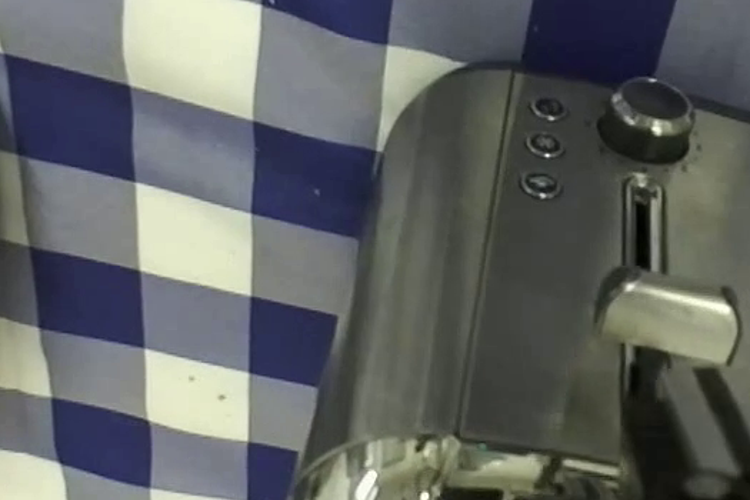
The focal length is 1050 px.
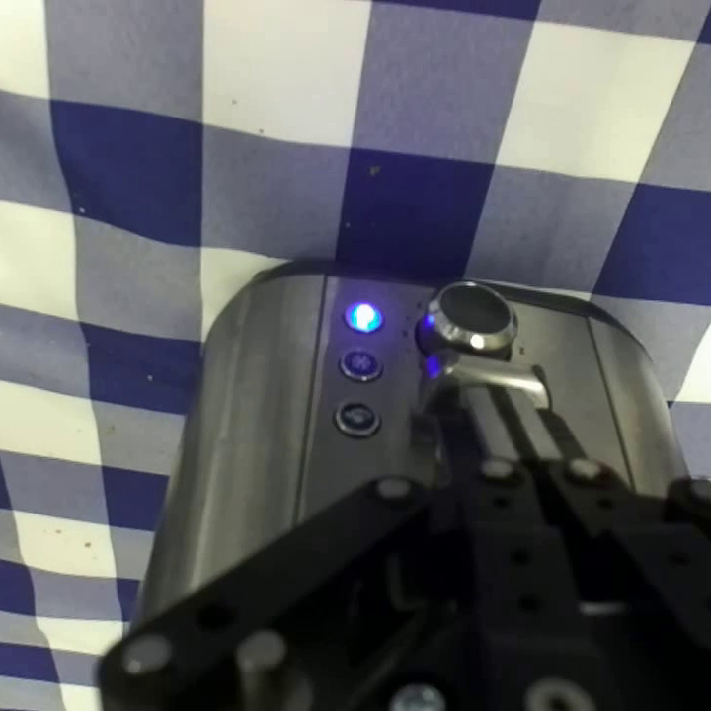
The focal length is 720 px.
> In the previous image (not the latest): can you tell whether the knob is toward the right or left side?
right
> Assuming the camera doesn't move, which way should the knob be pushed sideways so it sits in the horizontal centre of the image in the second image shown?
left
